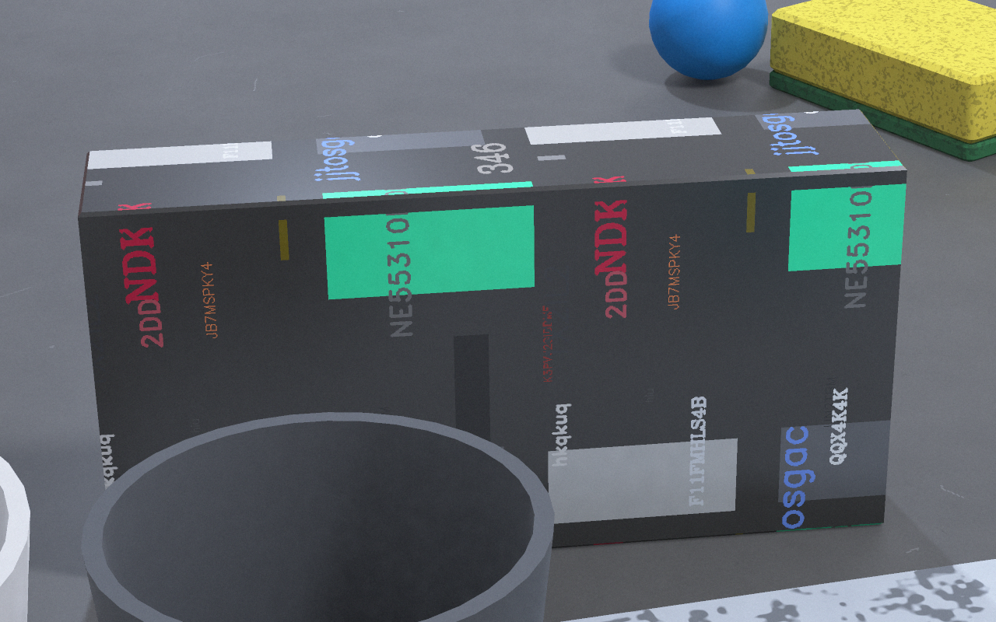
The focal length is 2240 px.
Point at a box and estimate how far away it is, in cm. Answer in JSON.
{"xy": [526, 306], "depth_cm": 49.0}
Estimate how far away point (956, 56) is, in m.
0.74
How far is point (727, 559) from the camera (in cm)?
51.1
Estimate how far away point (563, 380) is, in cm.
49.8
